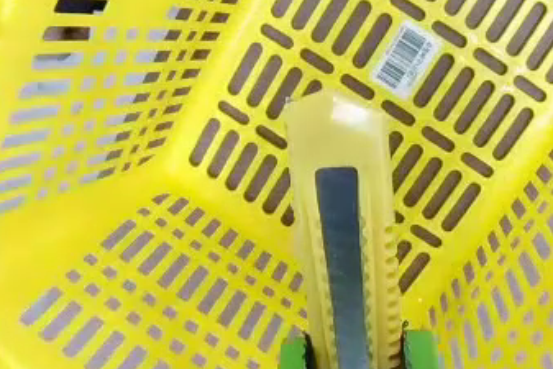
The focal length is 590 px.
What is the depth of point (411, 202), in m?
0.348
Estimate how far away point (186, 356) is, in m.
0.266
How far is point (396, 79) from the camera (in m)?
0.327
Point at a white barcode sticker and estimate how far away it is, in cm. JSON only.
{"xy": [409, 54], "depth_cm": 32.1}
